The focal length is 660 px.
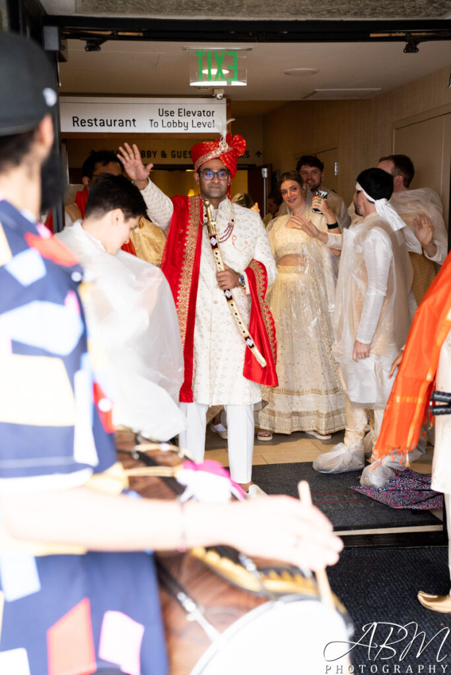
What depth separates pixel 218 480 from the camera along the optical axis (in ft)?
2.98

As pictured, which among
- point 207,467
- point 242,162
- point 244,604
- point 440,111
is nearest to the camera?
point 244,604

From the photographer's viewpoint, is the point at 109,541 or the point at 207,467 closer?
the point at 109,541

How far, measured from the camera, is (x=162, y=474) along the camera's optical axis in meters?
0.96

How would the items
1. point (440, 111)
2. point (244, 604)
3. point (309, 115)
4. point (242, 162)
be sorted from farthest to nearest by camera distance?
point (242, 162), point (309, 115), point (440, 111), point (244, 604)

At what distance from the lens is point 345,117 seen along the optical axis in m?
6.21

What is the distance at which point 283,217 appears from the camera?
455 centimetres

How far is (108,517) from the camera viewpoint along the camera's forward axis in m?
0.71

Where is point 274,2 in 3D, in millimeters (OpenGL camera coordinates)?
(197, 1348, -2643)

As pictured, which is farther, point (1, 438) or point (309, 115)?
point (309, 115)

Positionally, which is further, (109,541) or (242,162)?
(242,162)

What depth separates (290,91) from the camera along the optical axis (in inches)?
210

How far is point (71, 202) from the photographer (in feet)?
11.5

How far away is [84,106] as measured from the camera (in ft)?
9.10

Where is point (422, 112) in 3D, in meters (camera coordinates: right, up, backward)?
(1.41, 1.61, -4.68)

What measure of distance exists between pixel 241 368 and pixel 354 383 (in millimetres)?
742

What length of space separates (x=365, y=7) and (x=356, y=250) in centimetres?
124

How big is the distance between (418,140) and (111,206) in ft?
11.2

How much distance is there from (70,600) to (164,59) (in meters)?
3.73

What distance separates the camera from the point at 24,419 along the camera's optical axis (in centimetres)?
68

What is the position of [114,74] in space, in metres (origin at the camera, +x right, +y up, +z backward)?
(-0.73, 1.74, -4.34)

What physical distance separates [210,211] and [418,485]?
184cm

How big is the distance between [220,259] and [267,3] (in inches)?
45.4
